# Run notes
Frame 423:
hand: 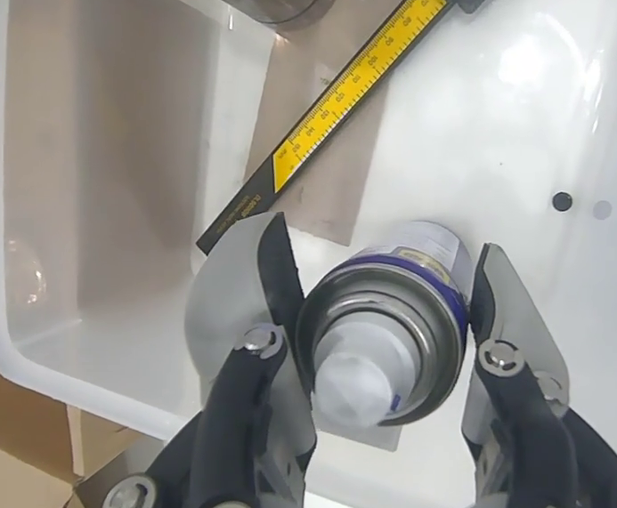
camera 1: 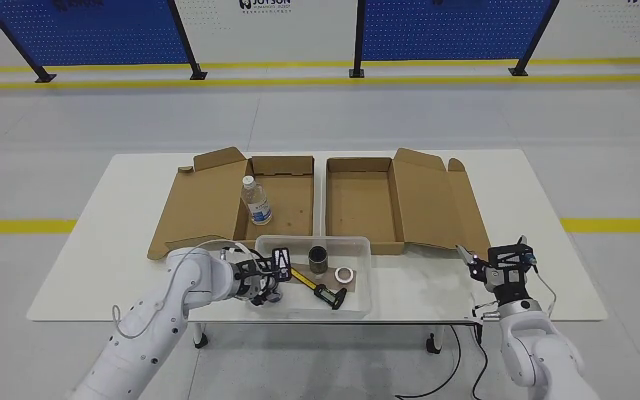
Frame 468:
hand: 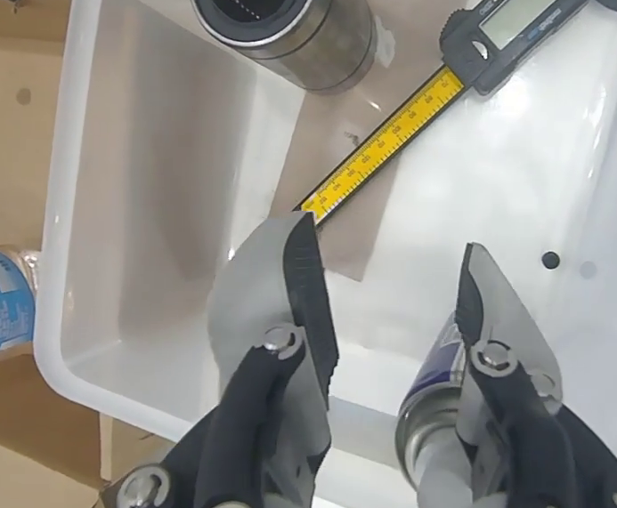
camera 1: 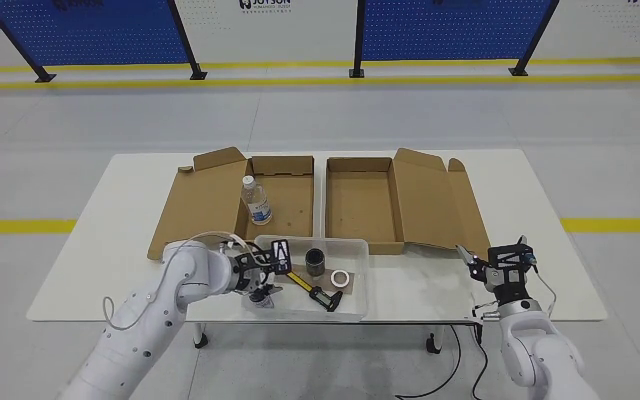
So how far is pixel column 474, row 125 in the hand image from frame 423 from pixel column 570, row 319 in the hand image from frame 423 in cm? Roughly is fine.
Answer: approx 9 cm
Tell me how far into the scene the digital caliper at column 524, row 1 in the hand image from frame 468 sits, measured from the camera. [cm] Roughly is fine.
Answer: The camera is 16 cm from the digital caliper at column 524, row 1 in the hand image from frame 468.
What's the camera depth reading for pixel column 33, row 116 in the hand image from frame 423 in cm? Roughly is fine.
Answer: Its depth is about 14 cm.
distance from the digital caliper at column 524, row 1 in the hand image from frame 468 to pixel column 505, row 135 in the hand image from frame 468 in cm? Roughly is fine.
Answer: Roughly 6 cm.
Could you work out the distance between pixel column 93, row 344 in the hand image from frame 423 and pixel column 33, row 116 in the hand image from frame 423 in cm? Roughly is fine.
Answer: I get 8 cm.
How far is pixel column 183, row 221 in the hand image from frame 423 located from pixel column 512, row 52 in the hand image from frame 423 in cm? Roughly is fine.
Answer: I get 17 cm.
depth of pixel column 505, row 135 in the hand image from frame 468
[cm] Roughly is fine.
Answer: I'd say 18 cm.
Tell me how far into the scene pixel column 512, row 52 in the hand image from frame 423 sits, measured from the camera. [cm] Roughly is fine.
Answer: Depth: 16 cm.
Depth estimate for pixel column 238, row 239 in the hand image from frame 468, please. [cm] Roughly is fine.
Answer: Roughly 24 cm from the viewpoint.
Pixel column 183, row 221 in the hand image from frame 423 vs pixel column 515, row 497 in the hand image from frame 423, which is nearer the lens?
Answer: It's pixel column 515, row 497 in the hand image from frame 423.
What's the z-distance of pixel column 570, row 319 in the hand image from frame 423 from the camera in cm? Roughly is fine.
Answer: Looks like 17 cm.
